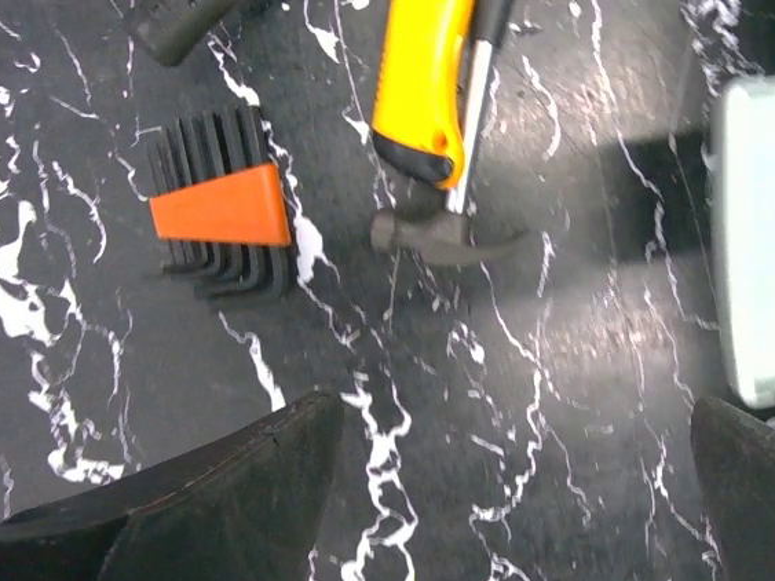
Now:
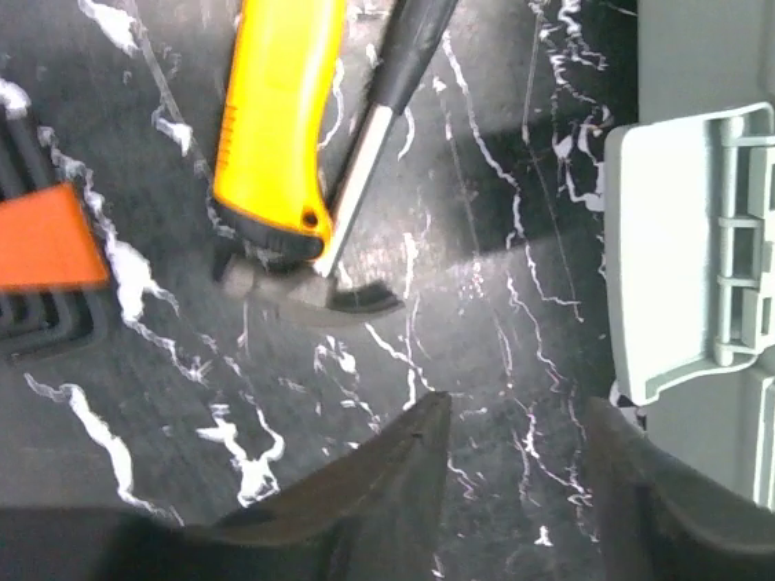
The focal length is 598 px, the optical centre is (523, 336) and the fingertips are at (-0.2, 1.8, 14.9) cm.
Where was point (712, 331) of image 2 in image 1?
out of view
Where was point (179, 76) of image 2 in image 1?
[365, 83]
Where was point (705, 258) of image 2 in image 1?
out of view
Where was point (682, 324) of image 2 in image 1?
out of view
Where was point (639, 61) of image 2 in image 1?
out of view
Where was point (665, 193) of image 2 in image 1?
out of view
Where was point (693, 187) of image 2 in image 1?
out of view
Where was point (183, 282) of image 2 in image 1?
[346, 258]
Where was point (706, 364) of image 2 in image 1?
out of view
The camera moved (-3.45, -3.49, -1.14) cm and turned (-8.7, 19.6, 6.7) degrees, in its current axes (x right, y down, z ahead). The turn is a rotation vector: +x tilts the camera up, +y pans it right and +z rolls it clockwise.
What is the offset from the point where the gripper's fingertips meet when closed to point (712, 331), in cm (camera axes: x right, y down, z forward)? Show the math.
Match in image 1: out of view, so can't triangulate
Depth ≈ 20.6 cm
Right of the camera = (x - centre x) · depth / focal length = (712 - 523) · 20.6 / 598 = 6.5 cm
Down from the camera = (y - centre y) · depth / focal length = (331 - 336) · 20.6 / 598 = -0.2 cm
From the fingertips = (right, down, depth) - fingertips = (6.5, -0.2, 20.6) - (-0.2, 1.8, 14.9) = (6.7, -2.0, 5.7) cm
Is that point where the fingertips would close? no
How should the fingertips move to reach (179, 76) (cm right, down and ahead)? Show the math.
Match in image 1: (365, 83)
Lens distortion: small
With the camera's turn undone = (365, 83) rotated by (8.7, -19.6, -6.7) degrees = (39, -55)
Parallax in x = 39 - 179 = -140 px
Pixels from centre = 39 - 523 = -484 px
Depth = (focal length · move right - pixels from centre · move ahead) / parallax = (598 · (-3.45) - (-484) · (-1.14)) / (-140) = (-2063.1 - 551.76) / (-140) = -2614.86 / (-140) = 18.7 cm
Right of the camera ≈ -11.0 cm
Down from the camera ≈ -8.2 cm
From the fingertips = (right, down, depth) - fingertips = (-11.0, -8.2, 18.7) - (-0.2, 1.8, 14.9) = (-10.8, -10.0, 3.8) cm
Is that point where the fingertips would close? no
